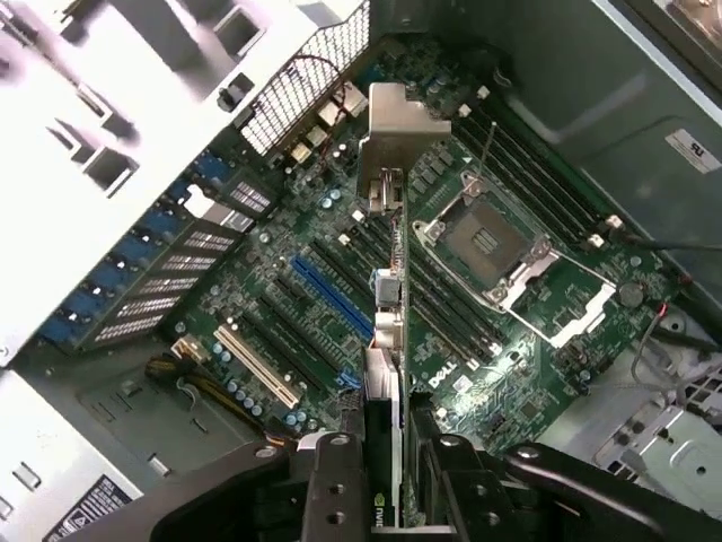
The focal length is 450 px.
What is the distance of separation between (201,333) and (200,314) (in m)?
0.016

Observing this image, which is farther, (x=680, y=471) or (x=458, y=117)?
(x=458, y=117)

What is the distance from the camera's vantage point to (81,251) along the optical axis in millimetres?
211

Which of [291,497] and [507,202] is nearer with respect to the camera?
[291,497]

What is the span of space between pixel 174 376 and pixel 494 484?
264 mm

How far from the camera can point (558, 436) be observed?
0.375m

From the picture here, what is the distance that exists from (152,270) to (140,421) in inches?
3.55

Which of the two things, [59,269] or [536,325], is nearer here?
[59,269]

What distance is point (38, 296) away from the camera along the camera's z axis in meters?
0.211

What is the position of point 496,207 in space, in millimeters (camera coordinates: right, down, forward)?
(110, -56, 357)

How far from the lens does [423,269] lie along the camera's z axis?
14.01 inches

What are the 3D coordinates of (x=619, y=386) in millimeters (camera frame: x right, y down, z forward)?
(218, 92, 369)

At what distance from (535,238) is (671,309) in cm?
13.7

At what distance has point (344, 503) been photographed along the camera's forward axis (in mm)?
80

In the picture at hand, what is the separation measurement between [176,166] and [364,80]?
0.193m

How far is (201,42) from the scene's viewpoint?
375 millimetres

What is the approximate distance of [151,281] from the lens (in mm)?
271

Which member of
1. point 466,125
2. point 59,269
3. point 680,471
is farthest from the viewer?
point 466,125

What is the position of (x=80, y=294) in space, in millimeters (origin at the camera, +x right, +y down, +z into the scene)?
(-151, 10, 239)

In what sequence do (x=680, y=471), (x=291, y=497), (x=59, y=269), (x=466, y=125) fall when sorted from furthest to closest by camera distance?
(x=466, y=125), (x=680, y=471), (x=59, y=269), (x=291, y=497)

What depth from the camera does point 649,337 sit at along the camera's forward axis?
372 millimetres

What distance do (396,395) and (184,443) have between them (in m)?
0.195

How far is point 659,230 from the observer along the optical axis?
0.334m
